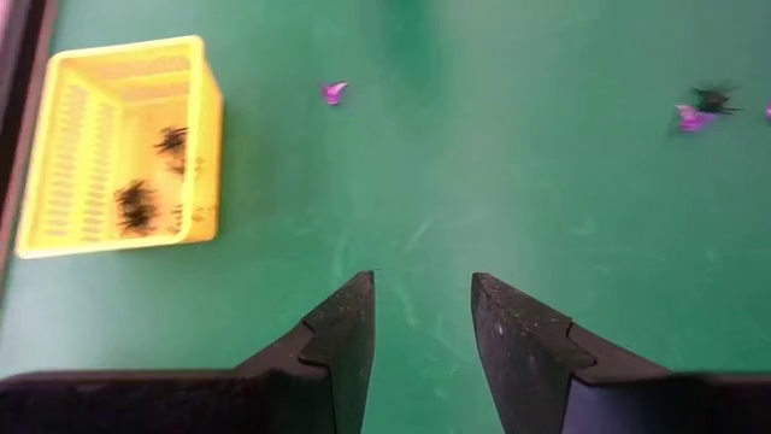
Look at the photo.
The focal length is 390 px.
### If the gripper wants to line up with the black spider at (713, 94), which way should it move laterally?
right

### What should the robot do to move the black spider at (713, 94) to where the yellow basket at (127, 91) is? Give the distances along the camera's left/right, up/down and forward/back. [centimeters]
left 46.0 cm, up 1.1 cm, forward 2.3 cm

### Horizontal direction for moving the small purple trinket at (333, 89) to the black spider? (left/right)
right

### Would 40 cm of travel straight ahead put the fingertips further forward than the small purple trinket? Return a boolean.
true

